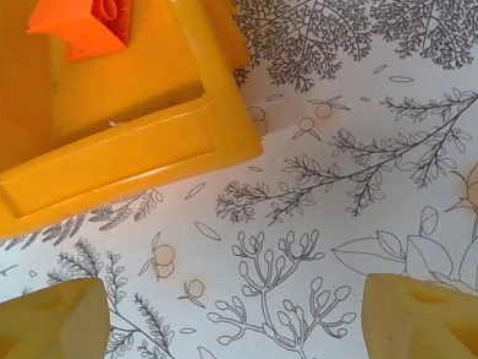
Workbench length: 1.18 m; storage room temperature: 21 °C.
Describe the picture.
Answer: A yellow-orange bin holding a bright orange object sits on a white surface printed with dark line drawings of plants, with two gripper fingers at the bottom edge.
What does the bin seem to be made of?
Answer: Plastic
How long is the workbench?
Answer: The workbench is 1.18 m long.
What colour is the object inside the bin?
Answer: Bright orange
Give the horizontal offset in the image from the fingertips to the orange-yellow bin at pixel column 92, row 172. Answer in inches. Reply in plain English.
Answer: The off-center distance of the orange-yellow bin at pixel column 92, row 172 from the gripper centerline is 2.1 in left.
